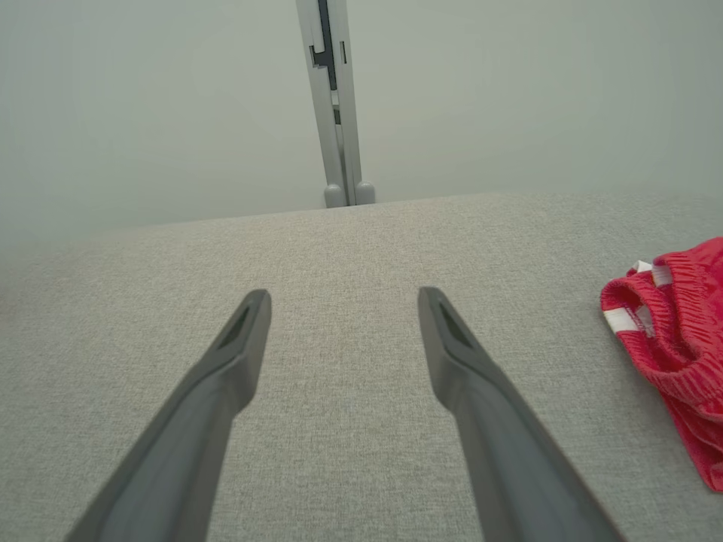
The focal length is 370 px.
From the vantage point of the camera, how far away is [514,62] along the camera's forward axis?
0.66 m

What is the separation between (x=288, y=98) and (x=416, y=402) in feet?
2.14

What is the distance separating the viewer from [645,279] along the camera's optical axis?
26.2cm

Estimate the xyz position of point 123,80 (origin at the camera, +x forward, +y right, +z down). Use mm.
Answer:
(664, -458, -367)

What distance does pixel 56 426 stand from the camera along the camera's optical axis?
0.756ft

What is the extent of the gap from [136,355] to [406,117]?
2.090ft

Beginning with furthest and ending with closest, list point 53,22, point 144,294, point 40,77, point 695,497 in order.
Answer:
point 40,77 → point 53,22 → point 144,294 → point 695,497

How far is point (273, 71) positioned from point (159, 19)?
0.21 meters

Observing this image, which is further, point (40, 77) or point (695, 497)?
point (40, 77)

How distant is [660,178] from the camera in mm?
774

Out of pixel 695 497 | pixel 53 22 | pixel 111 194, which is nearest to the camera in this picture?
pixel 695 497

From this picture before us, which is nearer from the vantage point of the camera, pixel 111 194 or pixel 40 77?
pixel 40 77

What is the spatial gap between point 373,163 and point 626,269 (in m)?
0.56

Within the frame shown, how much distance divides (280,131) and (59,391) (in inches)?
24.21

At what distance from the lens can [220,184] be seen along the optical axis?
0.80m

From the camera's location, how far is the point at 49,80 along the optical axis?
0.66 meters

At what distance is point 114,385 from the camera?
0.25 meters

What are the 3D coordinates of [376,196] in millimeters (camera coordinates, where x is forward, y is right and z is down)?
(832, 33, -165)

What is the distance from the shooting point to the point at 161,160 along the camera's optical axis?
0.77 m

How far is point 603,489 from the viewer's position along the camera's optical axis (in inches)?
7.47

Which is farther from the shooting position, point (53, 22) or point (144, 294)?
point (53, 22)

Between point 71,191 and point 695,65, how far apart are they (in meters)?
1.27

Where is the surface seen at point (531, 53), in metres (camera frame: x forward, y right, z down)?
(0.656, 0.293, -0.376)
